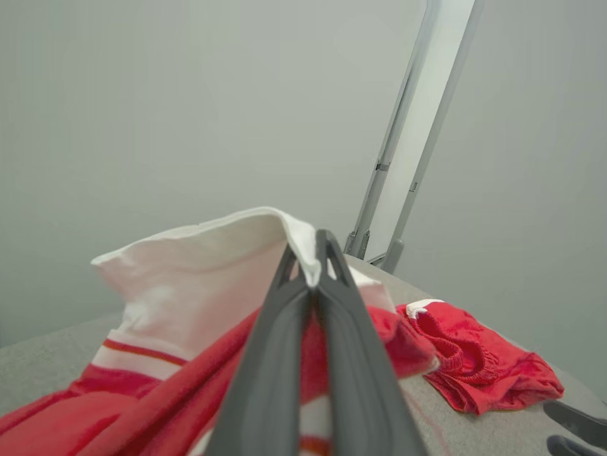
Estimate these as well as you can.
> How far into the scene is pixel 163,158, counting from the camera in millimeters? Leave out the unit.
557
> Verify: pixel 456,333 has smaller depth from the camera than pixel 104,158. Return a boolean.
True
> depth of pixel 148,56
Measure in millimeters. Leave out the unit.
478
> How far back from the lens is pixel 498,297 in millimeters? Leave out the unit.
872
> Depth reading at pixel 305,30 in millimeters? Leave out the unit.
661
